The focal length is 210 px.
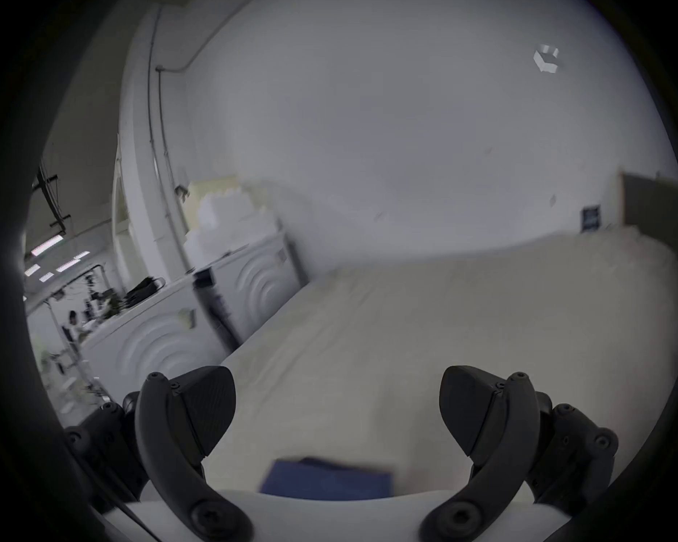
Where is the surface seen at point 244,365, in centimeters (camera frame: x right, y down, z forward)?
(-32.1, 32.4, 60.9)

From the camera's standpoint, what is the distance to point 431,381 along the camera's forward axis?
14.25 inches

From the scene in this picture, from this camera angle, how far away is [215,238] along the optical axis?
0.873m

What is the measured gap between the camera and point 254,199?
1.396 metres

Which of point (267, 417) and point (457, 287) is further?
point (457, 287)

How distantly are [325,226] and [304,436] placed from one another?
1102mm

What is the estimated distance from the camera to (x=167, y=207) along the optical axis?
1.254 meters

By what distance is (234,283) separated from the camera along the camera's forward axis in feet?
2.936

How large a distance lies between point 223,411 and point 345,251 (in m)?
1.202

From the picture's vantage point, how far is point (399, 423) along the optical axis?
0.301 metres

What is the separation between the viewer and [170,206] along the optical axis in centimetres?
127.4

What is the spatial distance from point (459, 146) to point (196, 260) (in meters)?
1.380

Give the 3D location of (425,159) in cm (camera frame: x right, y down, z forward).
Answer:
(42.7, -54.6, 85.5)

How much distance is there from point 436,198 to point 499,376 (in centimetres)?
86.1

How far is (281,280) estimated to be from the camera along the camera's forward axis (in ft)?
3.860

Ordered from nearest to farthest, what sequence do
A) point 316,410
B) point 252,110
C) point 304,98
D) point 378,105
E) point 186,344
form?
point 316,410 → point 186,344 → point 378,105 → point 304,98 → point 252,110

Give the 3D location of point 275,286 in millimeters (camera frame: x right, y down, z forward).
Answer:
(-360, 88, 1130)

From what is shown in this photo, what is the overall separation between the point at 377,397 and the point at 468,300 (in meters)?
0.412

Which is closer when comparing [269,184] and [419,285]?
[419,285]

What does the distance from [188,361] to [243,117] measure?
1606 millimetres

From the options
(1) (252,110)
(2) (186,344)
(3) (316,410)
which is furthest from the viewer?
(1) (252,110)

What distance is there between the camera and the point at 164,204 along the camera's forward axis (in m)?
1.225

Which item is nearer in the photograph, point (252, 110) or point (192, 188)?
point (192, 188)
